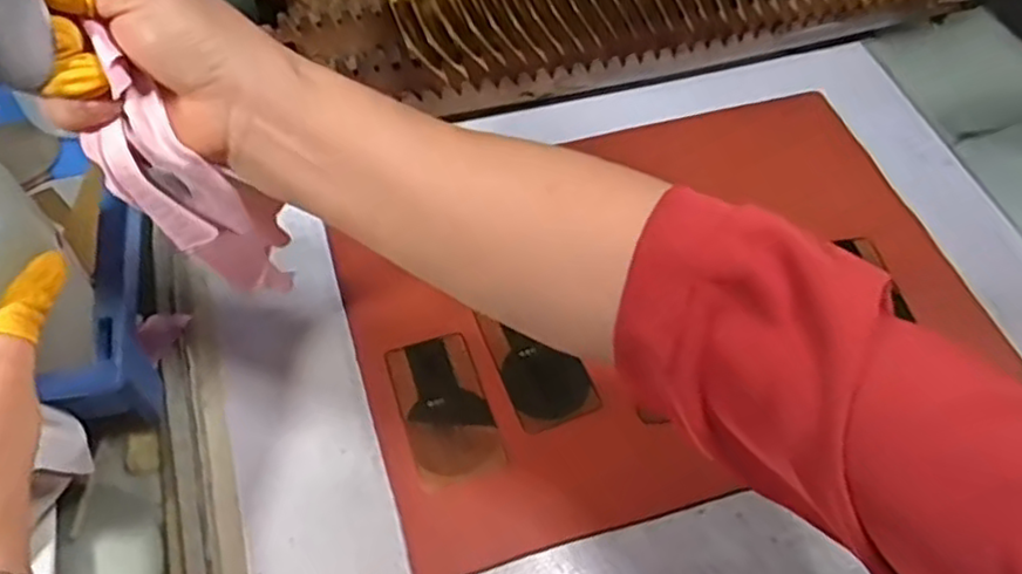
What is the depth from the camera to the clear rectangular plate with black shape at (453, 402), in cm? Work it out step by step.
Edges: (424, 340), (469, 477)
True size parallel to the image plane ≈ 8.2 cm
Size in pixels = √((469 - 424)² + (477 - 340)²) = 144 px
Focal length ≈ 770 px
Distance from the camera = focal length × true size / size in pixels = 770 × 8.2 / 144 = 43.8 cm
